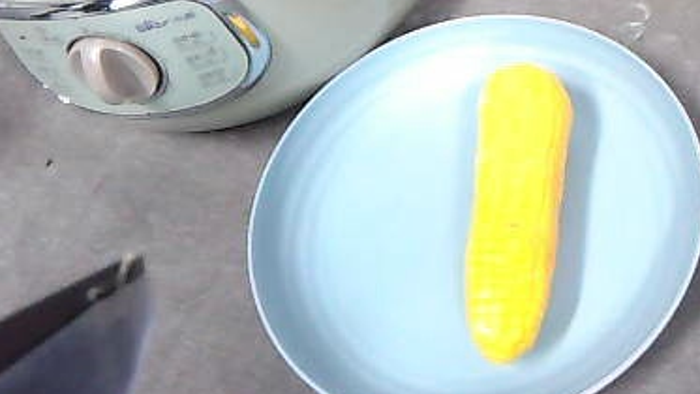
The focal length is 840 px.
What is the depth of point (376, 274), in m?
0.374
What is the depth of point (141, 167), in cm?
45.1
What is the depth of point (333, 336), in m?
0.358
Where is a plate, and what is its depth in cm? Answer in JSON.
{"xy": [359, 231], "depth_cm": 38.9}
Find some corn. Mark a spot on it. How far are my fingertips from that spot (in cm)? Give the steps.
Where the fingertips would meet: at (449, 278), depth ≈ 13.4 cm
Corn: at (518, 207), depth ≈ 33.7 cm
Ahead = object depth - fingertip depth = 33.7 - 13.4 = 20.3 cm
Right of the fingertips ≈ 2.7 cm
Down from the fingertips ≈ 1.1 cm
Total distance = sqrt(ahead^2 + right^2 + down^2) = sqrt(20.3^2 + 2.7^2 + 1.1^2) = 20.5 cm
